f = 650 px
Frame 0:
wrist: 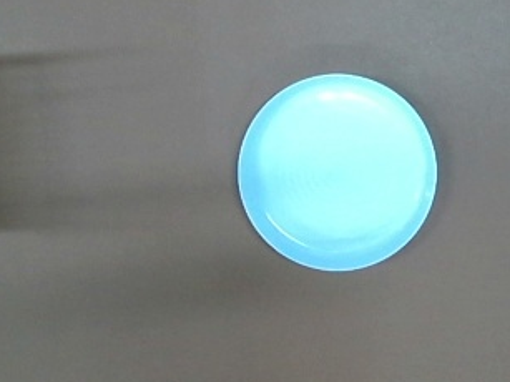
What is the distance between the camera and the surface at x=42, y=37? 24.7 inches.
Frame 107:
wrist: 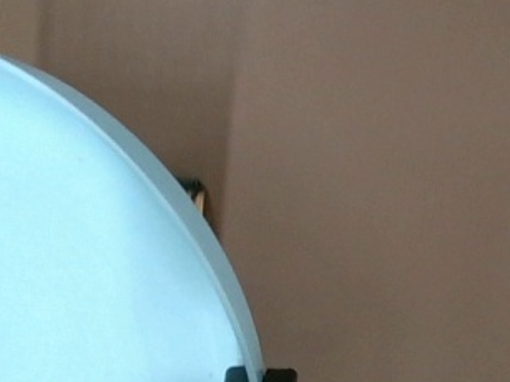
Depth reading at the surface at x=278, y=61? 21.7 inches.
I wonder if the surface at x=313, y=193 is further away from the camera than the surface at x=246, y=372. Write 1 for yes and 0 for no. 1
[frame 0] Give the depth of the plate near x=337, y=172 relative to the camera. 23.9 inches.
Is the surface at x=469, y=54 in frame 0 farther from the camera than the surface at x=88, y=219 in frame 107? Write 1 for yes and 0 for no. 1
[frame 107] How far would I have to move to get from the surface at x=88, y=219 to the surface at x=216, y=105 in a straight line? 15.7 inches.
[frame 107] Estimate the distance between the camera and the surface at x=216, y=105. 22.2 inches.
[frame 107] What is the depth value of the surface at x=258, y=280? 23.5 inches.
